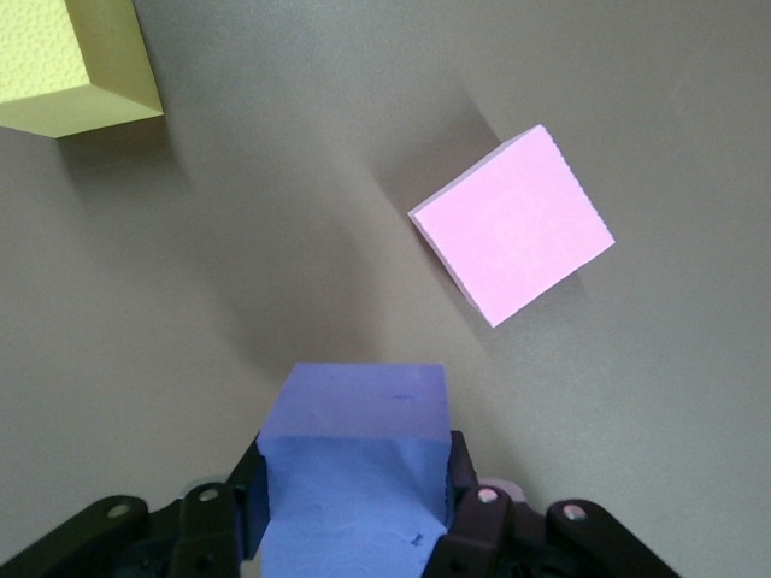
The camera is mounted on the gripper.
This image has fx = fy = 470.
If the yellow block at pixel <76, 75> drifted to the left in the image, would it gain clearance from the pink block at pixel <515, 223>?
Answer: yes
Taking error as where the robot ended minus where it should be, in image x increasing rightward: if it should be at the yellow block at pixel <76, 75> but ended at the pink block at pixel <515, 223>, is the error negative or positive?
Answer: positive
